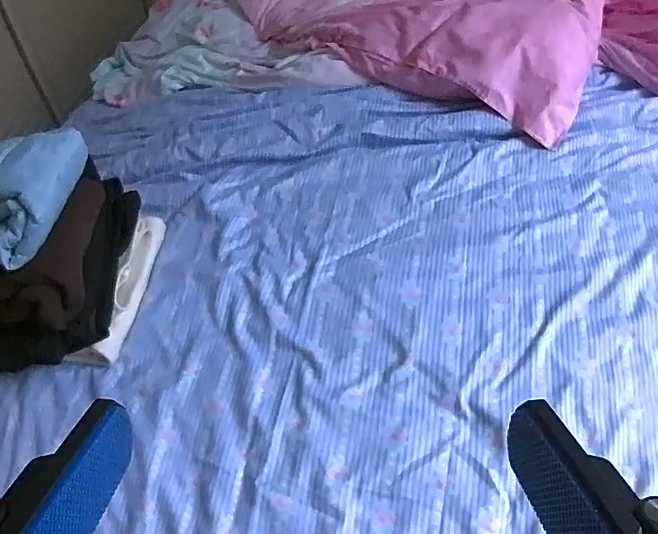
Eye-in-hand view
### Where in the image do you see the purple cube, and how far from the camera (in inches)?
I don't see a purple cube.

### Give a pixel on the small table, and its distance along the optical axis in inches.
I don't see the small table anywhere in the frame.

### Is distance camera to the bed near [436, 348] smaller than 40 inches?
yes

